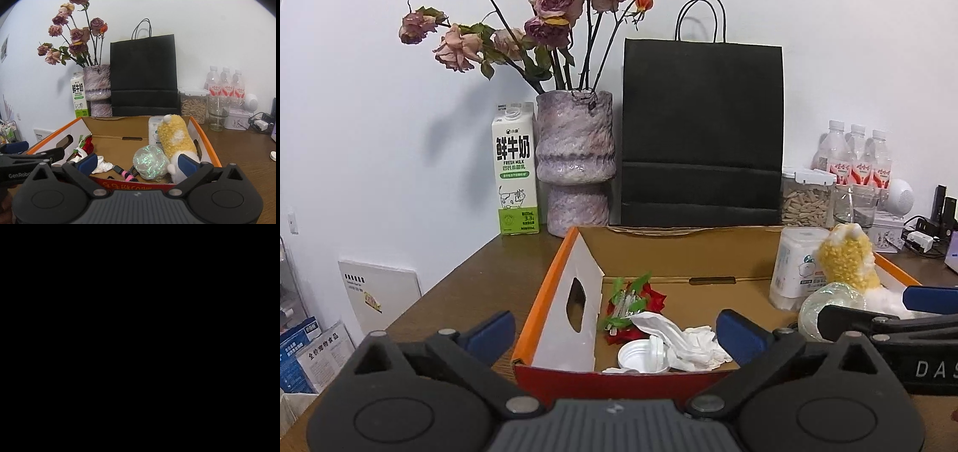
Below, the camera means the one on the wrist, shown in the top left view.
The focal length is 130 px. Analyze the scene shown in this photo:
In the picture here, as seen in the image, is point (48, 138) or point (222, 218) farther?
point (48, 138)

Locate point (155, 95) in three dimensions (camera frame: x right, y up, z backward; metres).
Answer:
(0.063, 0.105, -0.450)

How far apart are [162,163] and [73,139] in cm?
25.2

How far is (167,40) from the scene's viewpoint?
36.0 cm

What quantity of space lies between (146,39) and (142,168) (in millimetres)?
424

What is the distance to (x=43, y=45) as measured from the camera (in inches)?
15.63

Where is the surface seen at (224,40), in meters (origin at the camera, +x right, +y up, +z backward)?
(0.378, 0.367, -0.374)

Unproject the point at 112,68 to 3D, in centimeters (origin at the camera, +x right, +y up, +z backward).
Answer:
(-10.3, 22.0, -46.0)

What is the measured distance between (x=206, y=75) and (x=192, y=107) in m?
0.181

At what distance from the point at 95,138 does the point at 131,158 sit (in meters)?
0.161

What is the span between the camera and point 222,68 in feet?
1.413

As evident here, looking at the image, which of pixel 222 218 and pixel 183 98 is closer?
pixel 222 218

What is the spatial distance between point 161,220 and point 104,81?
52.7 centimetres

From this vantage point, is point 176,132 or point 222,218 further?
point 176,132

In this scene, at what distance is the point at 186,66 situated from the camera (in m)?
0.478

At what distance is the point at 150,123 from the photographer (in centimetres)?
27.2

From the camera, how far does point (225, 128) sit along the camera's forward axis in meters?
0.398

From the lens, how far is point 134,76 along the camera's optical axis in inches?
17.76

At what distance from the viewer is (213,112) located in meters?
0.403

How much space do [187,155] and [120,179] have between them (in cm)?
12.8

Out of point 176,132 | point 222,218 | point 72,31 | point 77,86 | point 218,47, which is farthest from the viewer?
point 77,86

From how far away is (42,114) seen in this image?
0.851 meters

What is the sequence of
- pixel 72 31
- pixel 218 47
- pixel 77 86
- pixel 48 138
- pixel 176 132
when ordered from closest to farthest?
pixel 176 132
pixel 48 138
pixel 72 31
pixel 218 47
pixel 77 86
